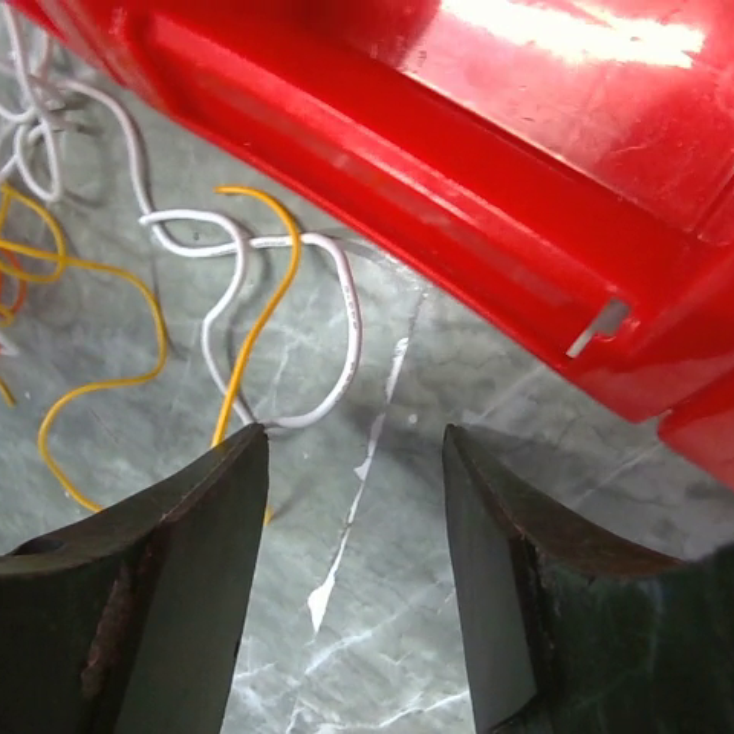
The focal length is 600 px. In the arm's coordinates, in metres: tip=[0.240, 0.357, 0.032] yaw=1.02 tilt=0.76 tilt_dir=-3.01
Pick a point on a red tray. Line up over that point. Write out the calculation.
Red tray: at (621, 175)
Where the gripper would land: (383, 419)
Offset right in the picture ≈ 0.053 m
Offset up in the picture ≈ 0.063 m
Picture right, in the arm's axes = (cos(yaw), sin(yaw)) = (cos(1.02), sin(1.02)) = (0.523, 0.852)
Picture up, in the arm's axes = (-sin(yaw), cos(yaw)) = (-0.852, 0.523)
Move = offset right · picture right + offset up · picture up = 0.053 · (0.523, 0.852) + 0.063 · (-0.852, 0.523) = (-0.026, 0.078) m
New position = tip + move = (0.240, 0.357) + (-0.026, 0.078) = (0.214, 0.435) m
Length of the move = √((-0.026)² + 0.078²) = 0.082 m
Lined up before moving (within 0.02 m)? 0.082 ≥ 0.02, so no
